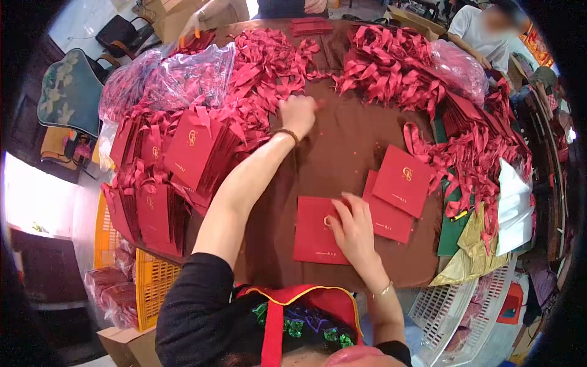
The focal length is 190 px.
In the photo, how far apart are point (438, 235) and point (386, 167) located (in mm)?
235

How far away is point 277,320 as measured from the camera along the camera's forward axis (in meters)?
0.21

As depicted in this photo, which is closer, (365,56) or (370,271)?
(370,271)

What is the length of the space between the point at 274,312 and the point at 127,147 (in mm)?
545

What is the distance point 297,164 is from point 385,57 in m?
0.36

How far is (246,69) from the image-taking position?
1.439 feet

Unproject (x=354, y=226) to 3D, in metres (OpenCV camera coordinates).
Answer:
(0.103, 0.068, 0.303)

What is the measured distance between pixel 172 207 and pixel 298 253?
30.7 cm

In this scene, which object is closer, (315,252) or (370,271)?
(370,271)

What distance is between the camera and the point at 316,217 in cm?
39.1

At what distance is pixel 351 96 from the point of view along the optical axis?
0.46 meters

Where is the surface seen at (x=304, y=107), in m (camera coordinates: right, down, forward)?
(0.023, -0.165, 0.373)

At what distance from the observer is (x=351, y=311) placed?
0.28 metres

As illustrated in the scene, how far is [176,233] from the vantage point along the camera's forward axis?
14.98 inches

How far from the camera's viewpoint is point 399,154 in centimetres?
40.2

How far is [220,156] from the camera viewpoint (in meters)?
0.34

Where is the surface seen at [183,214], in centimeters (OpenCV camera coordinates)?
(-27.1, 7.0, 40.4)

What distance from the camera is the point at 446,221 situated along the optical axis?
1.200 feet

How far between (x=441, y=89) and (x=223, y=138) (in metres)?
0.57

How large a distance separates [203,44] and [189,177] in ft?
2.15
